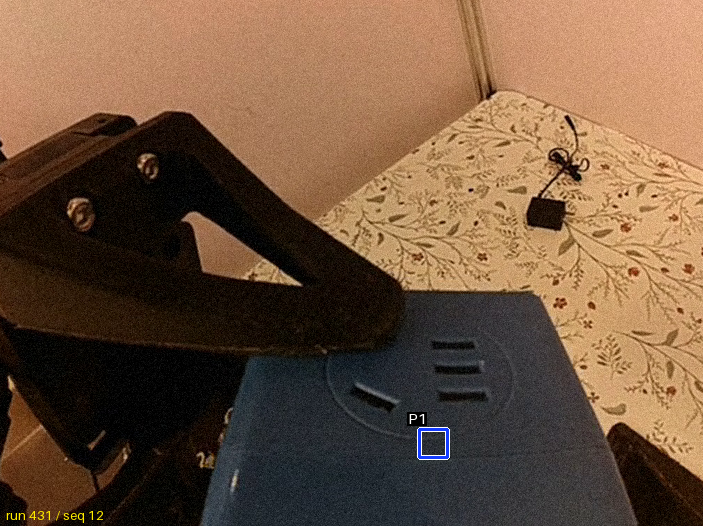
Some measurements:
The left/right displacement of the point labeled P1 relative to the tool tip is 0.2 inches right.
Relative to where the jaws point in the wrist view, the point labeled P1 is 1.1 inches up.
